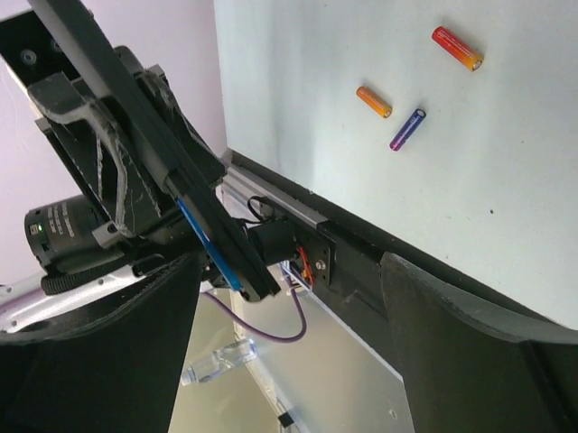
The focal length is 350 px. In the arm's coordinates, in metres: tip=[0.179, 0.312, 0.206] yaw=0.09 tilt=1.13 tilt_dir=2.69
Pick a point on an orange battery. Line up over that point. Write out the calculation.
Orange battery: pixel (450, 42)
Going straight down, the gripper lands at: (538, 188)
Gap right in the image ≈ -0.074 m
Gap up in the image ≈ 0.090 m
Image right, in the arm's axes = (cos(yaw), sin(yaw)) = (cos(0.09), sin(0.09)) = (0.996, 0.090)
Image up, in the arm's axes = (-sin(yaw), cos(yaw)) = (-0.090, 0.996)
Move = gap right · image right + gap up · image up = -0.074 · (0.996, 0.090) + 0.090 · (-0.090, 0.996) = (-0.082, 0.083) m
Goal = tip + move = (0.179, 0.312) + (-0.082, 0.083) = (0.097, 0.395) m
Distance to move = √((-0.082)² + 0.083²) = 0.117 m
Lined up to begin with (within 0.02 m)? 0.117 ≥ 0.02, so no
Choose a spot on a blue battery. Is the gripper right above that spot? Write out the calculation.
Blue battery: pixel (418, 116)
Going straight down, the gripper lands at: (538, 188)
Gap right in the image ≈ -0.098 m
Gap up in the image ≈ 0.036 m
Image right, in the arm's axes = (cos(yaw), sin(yaw)) = (cos(0.09), sin(0.09)) = (0.996, 0.090)
Image up, in the arm's axes = (-sin(yaw), cos(yaw)) = (-0.090, 0.996)
Move = gap right · image right + gap up · image up = -0.098 · (0.996, 0.090) + 0.036 · (-0.090, 0.996) = (-0.101, 0.027) m
Goal = tip + move = (0.179, 0.312) + (-0.101, 0.027) = (0.078, 0.339) m
Distance to move = √((-0.101)² + 0.027²) = 0.105 m
Lined up (within 0.02 m)? 0.105 ≥ 0.02, so no
